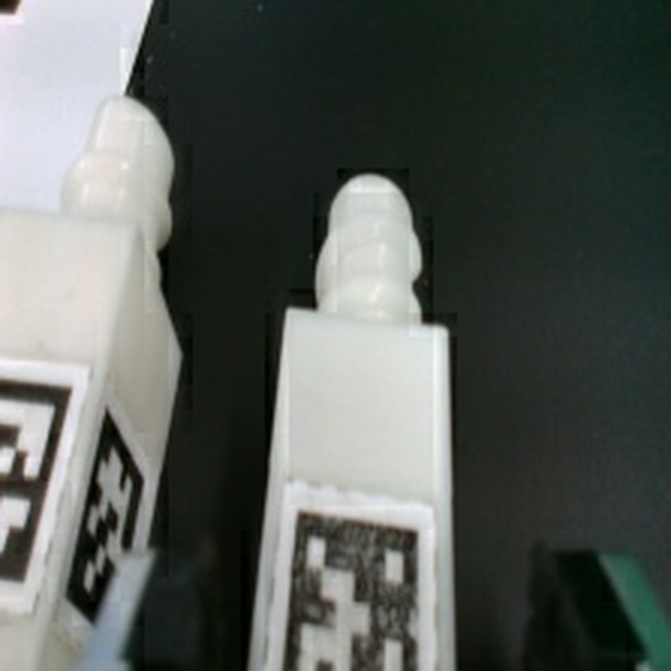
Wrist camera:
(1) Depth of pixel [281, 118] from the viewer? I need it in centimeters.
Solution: Estimated at 14.6 cm.
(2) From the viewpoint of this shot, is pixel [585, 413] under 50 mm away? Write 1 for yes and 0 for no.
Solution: 0
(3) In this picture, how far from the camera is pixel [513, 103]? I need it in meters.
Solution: It's roughly 0.147 m from the lens.
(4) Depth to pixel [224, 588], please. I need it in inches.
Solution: Pixel [224, 588] sits about 4.1 in away.
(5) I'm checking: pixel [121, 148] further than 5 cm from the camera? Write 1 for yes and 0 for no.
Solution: 1
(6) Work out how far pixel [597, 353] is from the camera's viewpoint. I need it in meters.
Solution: Estimated at 0.119 m.
